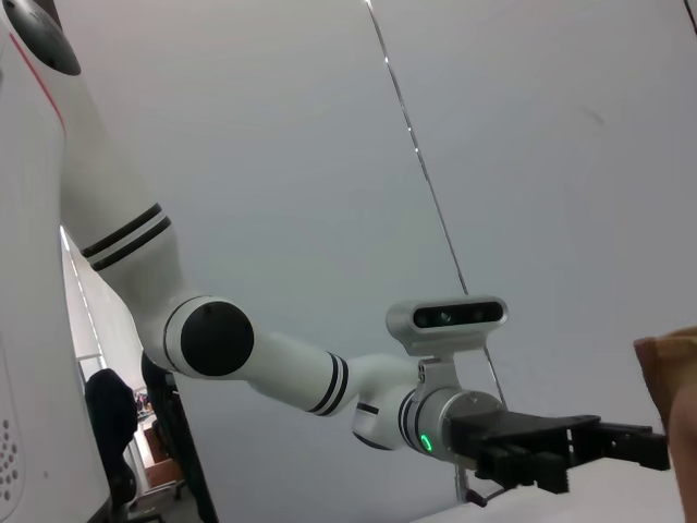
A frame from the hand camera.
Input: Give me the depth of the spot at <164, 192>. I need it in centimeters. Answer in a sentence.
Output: That's 87.8 cm.
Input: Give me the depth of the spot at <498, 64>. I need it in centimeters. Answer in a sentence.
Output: That's 91.4 cm.
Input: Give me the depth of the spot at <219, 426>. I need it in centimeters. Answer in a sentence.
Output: That's 87.0 cm.
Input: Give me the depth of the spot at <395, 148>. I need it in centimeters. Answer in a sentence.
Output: That's 90.1 cm.
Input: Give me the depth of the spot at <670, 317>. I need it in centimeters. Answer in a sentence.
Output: That's 90.6 cm.
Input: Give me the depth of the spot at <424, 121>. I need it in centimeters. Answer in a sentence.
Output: That's 90.6 cm.
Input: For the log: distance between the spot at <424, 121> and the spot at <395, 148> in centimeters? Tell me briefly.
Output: Close to 5.5 cm.
